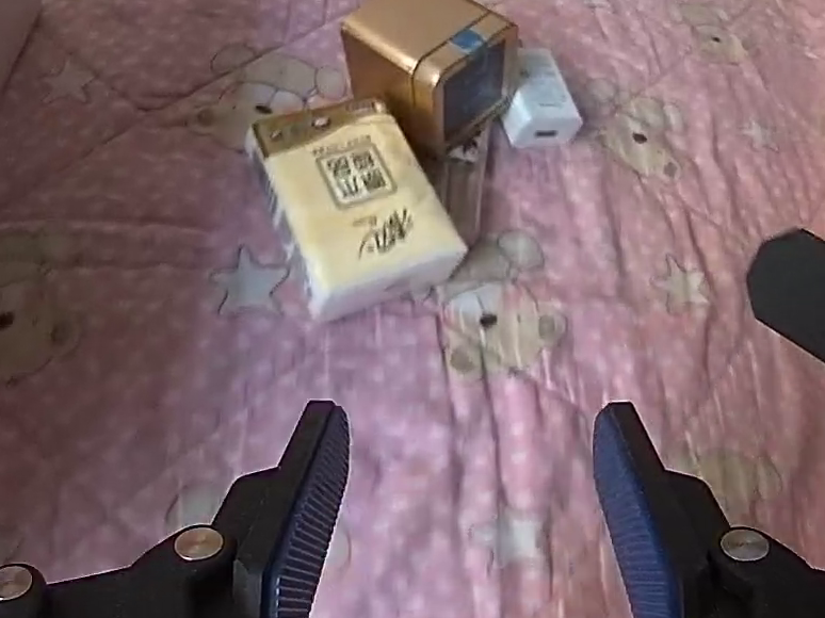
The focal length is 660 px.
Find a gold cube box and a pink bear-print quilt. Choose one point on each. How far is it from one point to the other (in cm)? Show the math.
Gold cube box: at (434, 65), depth ≈ 22.4 cm
Pink bear-print quilt: at (581, 204), depth ≈ 27.8 cm
Offset in the image plane ≈ 7.5 cm
Depth offset = 27.8 − 22.4 = 5.4 cm
Total distance = √(offset in the image plane² + depth offset²) = √(7.5² + 5.4²) = 9.2 cm
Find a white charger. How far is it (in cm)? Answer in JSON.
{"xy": [544, 102], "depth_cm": 27.5}
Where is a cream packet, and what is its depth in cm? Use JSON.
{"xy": [357, 209], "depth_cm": 21.6}
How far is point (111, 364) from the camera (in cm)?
19.1
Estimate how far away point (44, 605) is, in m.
0.06
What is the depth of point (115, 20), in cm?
25.6
